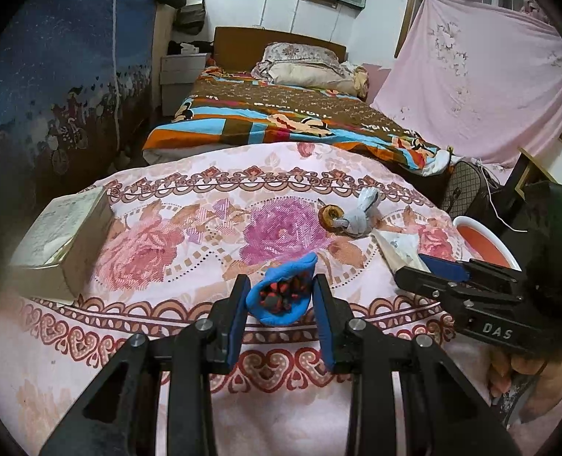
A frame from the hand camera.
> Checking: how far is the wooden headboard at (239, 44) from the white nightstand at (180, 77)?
0.718 meters
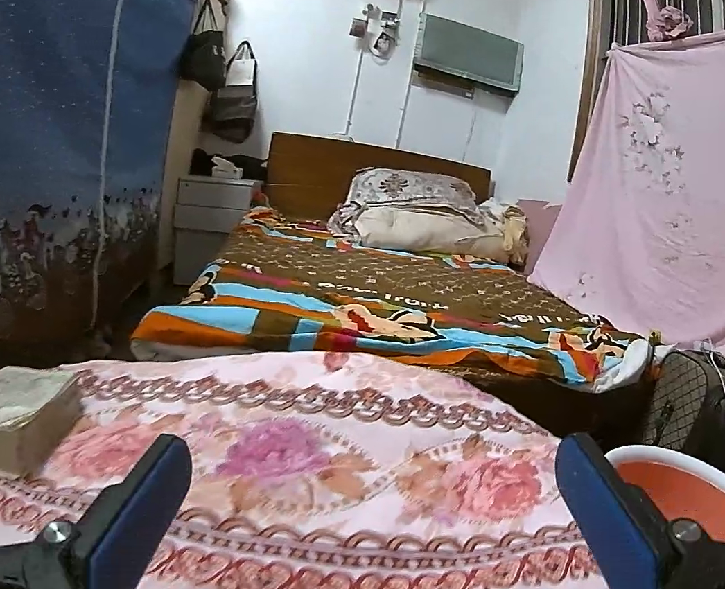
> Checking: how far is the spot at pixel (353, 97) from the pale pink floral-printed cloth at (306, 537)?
2.690 meters
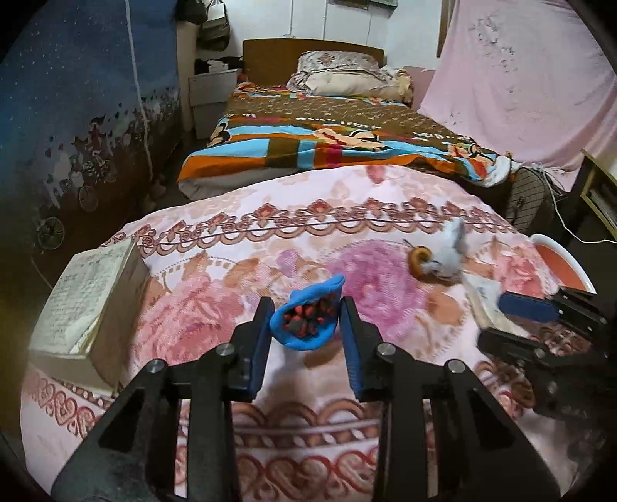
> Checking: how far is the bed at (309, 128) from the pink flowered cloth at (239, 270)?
0.752 meters
